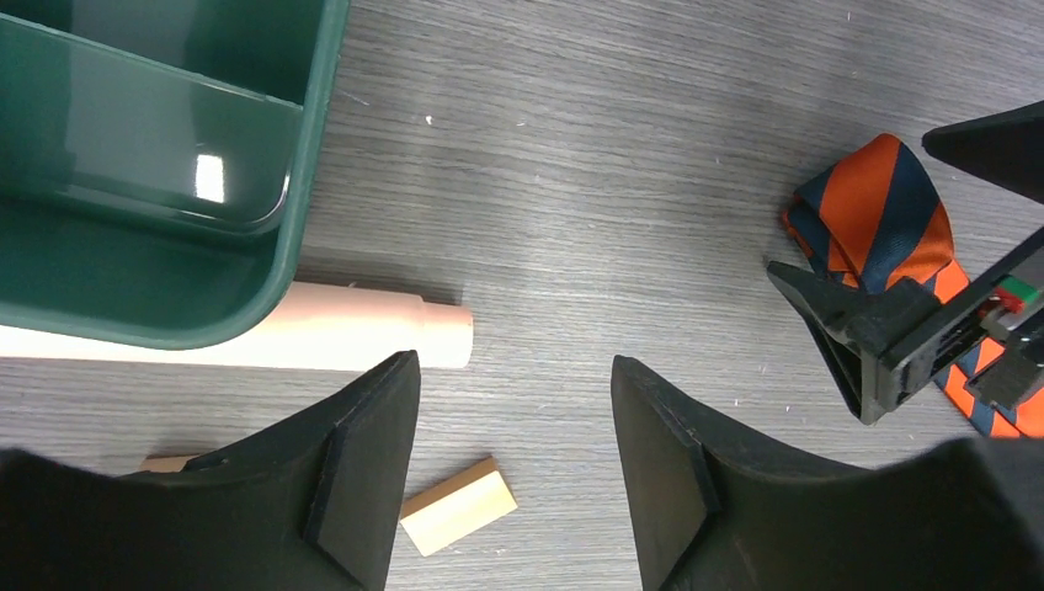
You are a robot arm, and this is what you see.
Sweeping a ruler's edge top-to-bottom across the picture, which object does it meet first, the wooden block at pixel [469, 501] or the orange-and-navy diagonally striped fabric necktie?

the orange-and-navy diagonally striped fabric necktie

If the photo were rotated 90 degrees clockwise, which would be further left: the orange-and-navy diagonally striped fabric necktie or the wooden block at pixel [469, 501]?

the wooden block

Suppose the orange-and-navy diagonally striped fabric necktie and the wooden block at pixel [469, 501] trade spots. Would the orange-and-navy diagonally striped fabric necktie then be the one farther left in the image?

yes

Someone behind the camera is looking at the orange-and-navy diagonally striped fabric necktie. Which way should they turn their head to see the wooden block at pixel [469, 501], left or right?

left

